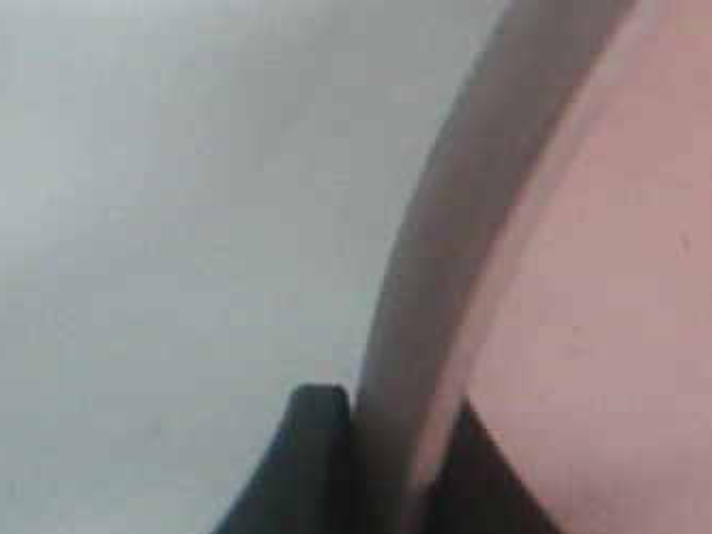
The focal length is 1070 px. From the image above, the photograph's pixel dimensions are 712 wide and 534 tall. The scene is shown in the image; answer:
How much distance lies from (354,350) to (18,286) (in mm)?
87

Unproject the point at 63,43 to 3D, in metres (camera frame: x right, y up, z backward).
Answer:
(-0.057, 0.044, -0.207)

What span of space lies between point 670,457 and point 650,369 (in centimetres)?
1.4

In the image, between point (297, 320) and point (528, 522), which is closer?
point (528, 522)

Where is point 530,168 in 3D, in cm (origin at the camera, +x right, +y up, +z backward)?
(1.3, 0.7, -8.0)

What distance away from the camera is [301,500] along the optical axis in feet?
0.300

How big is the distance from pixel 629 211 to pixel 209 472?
0.166 m

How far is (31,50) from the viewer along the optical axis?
20.5 centimetres

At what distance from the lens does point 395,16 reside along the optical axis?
241 millimetres

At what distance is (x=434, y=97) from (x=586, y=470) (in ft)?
0.458

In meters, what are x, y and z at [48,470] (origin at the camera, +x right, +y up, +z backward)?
(-0.067, -0.044, -0.240)

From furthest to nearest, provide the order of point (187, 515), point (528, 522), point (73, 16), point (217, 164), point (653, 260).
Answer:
point (187, 515) > point (217, 164) > point (73, 16) > point (653, 260) > point (528, 522)

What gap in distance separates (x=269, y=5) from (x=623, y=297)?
0.413 ft

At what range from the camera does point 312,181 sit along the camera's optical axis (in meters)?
0.247

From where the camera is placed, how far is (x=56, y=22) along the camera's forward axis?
0.205 meters

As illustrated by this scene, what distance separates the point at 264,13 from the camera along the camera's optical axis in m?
0.225

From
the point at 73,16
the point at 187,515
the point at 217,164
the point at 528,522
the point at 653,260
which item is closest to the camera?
the point at 528,522

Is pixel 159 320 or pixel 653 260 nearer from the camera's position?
pixel 653 260

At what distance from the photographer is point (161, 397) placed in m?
0.248

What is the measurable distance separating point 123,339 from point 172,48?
2.57 inches

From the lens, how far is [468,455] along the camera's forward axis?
10.0 centimetres

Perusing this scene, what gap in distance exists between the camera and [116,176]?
0.732 feet

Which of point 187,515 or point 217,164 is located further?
point 187,515
